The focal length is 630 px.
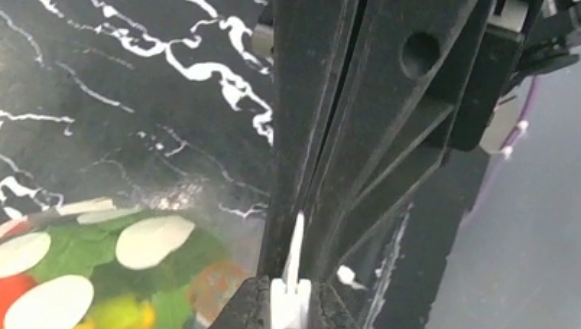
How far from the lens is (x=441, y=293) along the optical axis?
1.670ft

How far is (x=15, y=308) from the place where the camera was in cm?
20.8

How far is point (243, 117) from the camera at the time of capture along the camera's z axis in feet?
1.476

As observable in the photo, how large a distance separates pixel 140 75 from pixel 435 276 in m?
0.280

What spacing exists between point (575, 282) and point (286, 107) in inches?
21.83

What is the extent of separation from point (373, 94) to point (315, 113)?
0.54 inches

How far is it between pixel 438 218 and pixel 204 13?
0.251 m

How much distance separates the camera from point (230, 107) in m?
0.447

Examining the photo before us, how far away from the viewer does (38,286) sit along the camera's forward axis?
21.1 cm

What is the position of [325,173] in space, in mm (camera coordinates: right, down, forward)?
(8, 2, 145)

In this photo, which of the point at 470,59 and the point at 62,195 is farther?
the point at 62,195

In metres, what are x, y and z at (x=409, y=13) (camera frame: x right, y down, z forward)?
(0.025, -0.031, 0.132)

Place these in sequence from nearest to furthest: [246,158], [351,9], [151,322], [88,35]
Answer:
[351,9] → [151,322] → [88,35] → [246,158]

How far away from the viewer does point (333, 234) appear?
0.148 metres

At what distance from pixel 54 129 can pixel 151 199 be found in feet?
0.235

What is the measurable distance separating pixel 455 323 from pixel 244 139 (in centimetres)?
23.6

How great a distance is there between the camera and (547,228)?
1.963ft

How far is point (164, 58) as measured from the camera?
42.8 centimetres

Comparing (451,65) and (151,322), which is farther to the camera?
(151,322)

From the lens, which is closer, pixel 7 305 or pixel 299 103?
pixel 299 103

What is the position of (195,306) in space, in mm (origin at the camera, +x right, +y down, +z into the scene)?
(-32, 49, 210)

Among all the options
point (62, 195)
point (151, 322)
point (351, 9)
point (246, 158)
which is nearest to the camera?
point (351, 9)

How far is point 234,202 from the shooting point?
43.1cm
